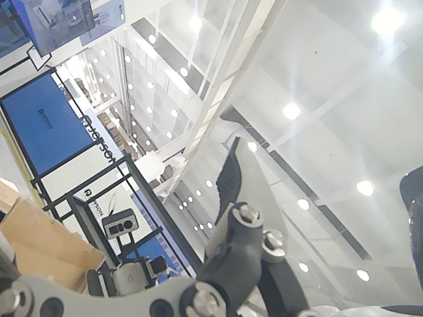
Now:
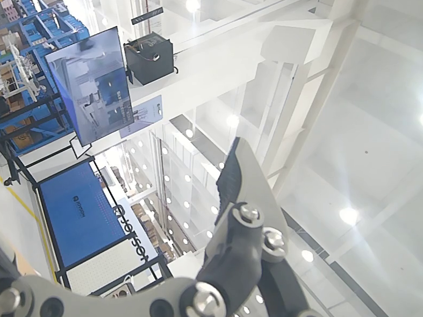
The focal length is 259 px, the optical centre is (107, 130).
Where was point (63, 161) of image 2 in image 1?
[22, 74]
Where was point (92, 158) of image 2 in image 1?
[53, 70]
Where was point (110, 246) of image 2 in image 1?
[80, 152]
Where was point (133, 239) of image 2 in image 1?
[100, 144]
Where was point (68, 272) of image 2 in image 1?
[43, 179]
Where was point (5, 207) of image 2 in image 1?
out of view
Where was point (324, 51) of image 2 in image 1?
out of view
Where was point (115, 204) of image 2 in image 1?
[82, 115]
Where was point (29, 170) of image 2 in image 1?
out of view
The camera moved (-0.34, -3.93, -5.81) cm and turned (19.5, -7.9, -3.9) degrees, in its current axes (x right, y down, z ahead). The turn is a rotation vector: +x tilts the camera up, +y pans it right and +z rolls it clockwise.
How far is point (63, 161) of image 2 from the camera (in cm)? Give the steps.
Same point in image 1: (22, 74)
Lens distortion: small
With the camera's turn undone = (22, 74) rotated by (-19.5, 7.9, 3.9) degrees = (62, 159)
Shift in y = 159 - 161 = -2 px, too small to triangulate
Estimated depth: about 436.4 cm
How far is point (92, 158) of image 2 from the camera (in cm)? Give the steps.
Same point in image 1: (53, 70)
Lens distortion: small
With the camera's turn undone = (53, 70) rotated by (-19.5, 7.9, 3.9) degrees = (92, 157)
Shift in y = 157 - 158 = -1 px, too small to triangulate
Estimated depth: about 453.5 cm
